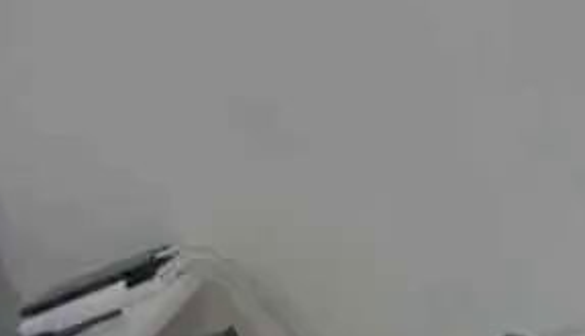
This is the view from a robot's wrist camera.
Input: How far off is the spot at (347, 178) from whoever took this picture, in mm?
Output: Roughly 688 millimetres from the viewpoint.
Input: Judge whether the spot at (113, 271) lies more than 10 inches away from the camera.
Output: Yes.
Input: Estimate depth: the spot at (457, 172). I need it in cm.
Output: The depth is 66.1 centimetres.
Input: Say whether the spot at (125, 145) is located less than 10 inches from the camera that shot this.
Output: No.
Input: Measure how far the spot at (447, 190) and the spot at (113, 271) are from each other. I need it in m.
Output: The distance is about 0.363 metres.
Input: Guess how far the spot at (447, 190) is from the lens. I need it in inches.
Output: I'd estimate 26.2 inches.
